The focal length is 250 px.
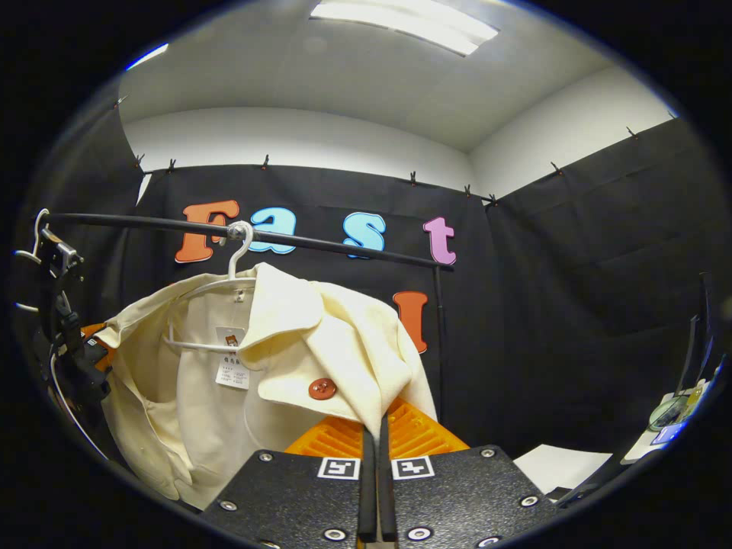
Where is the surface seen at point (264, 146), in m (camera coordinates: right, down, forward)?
(-0.849, -1.217, 1.663)

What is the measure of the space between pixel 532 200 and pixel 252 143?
2130 mm

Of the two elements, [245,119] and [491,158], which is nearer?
[245,119]

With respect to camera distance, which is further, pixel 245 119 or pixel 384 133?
pixel 384 133

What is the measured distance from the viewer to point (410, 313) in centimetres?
104.1

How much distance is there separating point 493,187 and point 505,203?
122.8cm

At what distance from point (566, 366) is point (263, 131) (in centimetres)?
279.6

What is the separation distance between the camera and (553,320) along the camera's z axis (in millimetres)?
934

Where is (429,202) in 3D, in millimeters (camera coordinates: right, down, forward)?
(356, -462, 1291)

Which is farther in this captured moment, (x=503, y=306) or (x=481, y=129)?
(x=481, y=129)

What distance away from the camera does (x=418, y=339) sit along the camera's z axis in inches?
40.07

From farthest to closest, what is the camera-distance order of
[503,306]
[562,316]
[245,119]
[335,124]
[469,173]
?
[469,173], [335,124], [245,119], [503,306], [562,316]

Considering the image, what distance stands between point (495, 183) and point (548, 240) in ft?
5.39

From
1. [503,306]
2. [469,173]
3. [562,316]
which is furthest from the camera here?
[469,173]

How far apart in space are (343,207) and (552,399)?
151.0 centimetres

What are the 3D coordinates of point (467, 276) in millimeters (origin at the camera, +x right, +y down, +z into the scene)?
(529, 9, 1195)

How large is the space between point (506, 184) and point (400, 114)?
4.725 ft

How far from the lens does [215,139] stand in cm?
143.9

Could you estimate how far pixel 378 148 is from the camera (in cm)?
216.1

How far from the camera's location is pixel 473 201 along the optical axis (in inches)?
55.65

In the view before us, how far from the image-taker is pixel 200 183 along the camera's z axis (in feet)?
3.11

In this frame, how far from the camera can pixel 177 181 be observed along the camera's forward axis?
34.77 inches

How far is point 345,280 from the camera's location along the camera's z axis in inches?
40.13
